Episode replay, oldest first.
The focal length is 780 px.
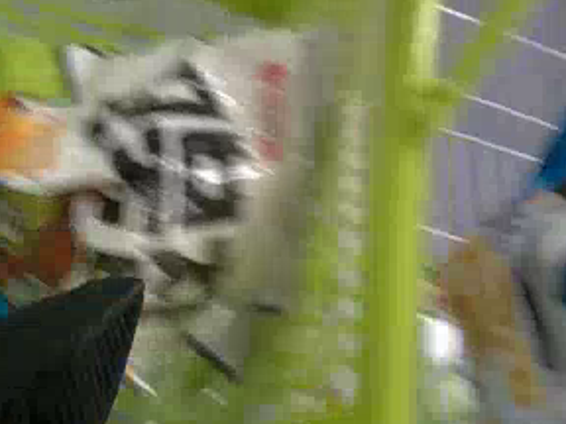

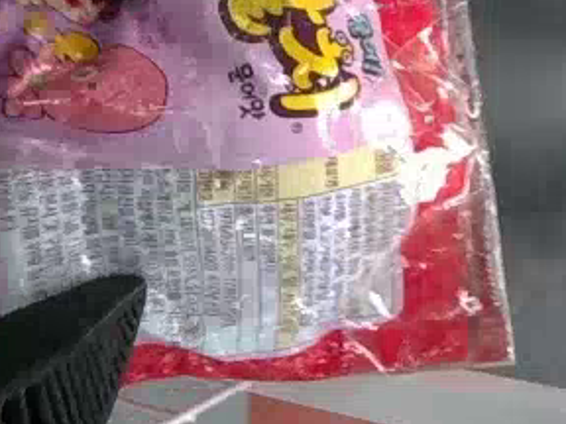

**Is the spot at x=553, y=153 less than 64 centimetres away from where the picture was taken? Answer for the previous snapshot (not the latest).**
Yes.

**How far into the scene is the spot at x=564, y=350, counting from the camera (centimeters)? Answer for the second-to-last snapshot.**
44 centimetres.

